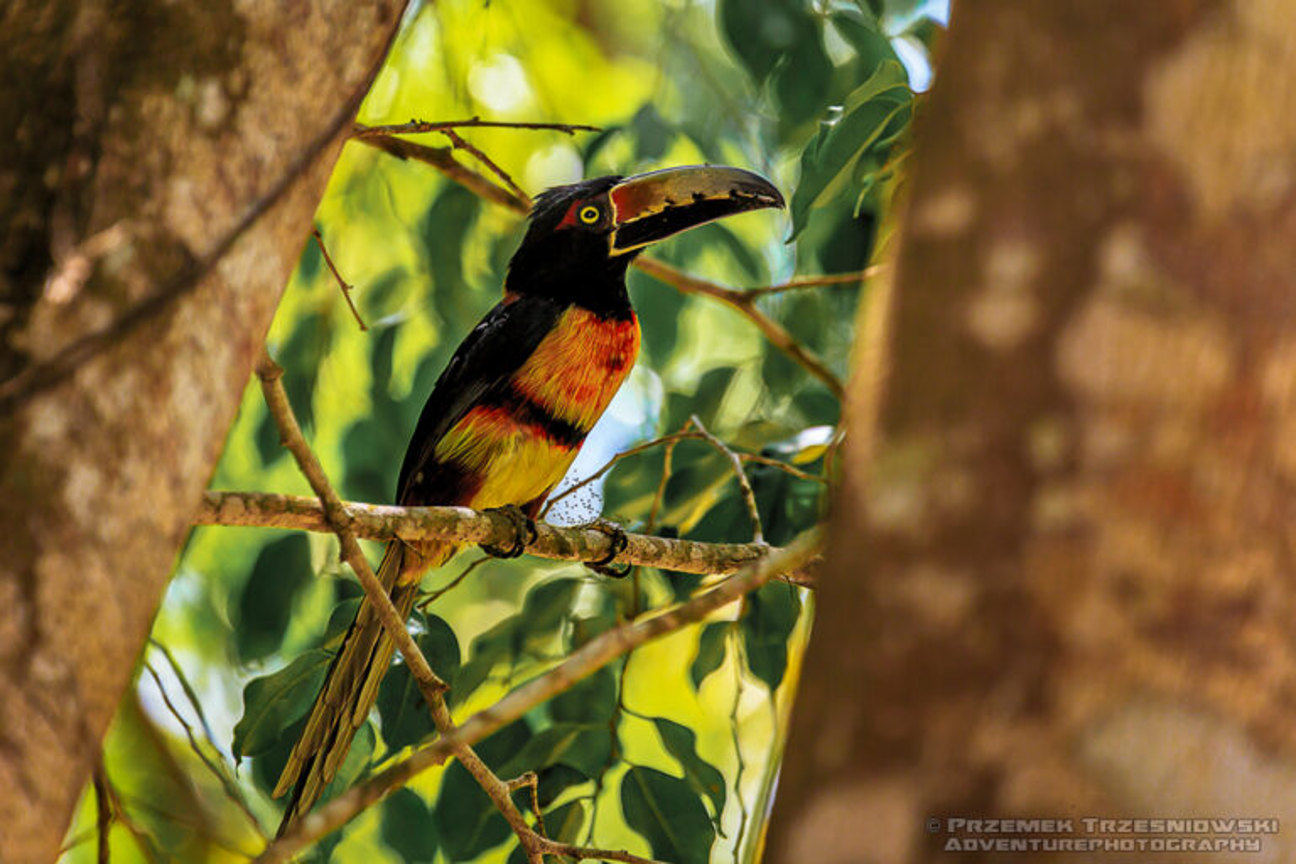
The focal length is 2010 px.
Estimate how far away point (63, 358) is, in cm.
52.8
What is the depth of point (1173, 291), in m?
0.45
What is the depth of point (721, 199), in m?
0.94
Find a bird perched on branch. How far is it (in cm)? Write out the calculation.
Position in the image: (518, 404)
Edge pixels: (280, 834), (665, 171)
Size in pixels = sqrt((665 - 280)^2 + (834 - 171)^2) = 767 px
True size ≈ 36.0 cm
Distance from the camera = focal length * true size / size in pixels = 2010 * 36.0 / 767 = 94.3 cm
